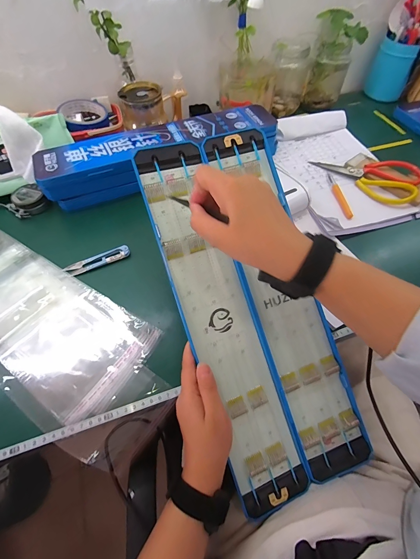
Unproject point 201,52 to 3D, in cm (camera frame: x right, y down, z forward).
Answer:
(-2.0, -50.5, 60.8)

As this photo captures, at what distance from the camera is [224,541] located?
319 mm

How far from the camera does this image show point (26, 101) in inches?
22.11

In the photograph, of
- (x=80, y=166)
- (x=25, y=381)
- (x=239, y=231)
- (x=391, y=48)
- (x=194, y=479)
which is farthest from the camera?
(x=391, y=48)

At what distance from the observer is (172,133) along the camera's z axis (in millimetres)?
507

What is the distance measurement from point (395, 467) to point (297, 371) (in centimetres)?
18.0

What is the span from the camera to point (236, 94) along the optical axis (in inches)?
23.56

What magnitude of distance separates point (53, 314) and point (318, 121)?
0.675m

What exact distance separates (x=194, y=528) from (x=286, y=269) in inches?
10.62

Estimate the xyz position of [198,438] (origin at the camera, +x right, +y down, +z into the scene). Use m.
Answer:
(-0.012, 0.167, 0.287)

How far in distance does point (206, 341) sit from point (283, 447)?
16.0cm

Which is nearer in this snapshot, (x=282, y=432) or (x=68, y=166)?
(x=282, y=432)

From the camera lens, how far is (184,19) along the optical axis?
56.5 centimetres

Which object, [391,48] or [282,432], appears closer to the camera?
[282,432]

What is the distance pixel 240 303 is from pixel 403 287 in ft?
0.552

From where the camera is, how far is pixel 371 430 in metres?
0.380

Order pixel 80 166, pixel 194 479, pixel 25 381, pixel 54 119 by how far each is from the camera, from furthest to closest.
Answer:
1. pixel 54 119
2. pixel 80 166
3. pixel 25 381
4. pixel 194 479

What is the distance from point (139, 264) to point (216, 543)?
37.1 centimetres

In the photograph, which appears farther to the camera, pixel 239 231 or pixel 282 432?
pixel 282 432

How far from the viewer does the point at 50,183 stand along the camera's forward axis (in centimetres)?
44.6

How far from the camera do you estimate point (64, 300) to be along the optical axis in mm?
392

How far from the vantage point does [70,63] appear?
538 mm

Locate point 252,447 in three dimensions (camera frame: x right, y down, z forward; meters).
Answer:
(0.051, 0.200, 0.327)
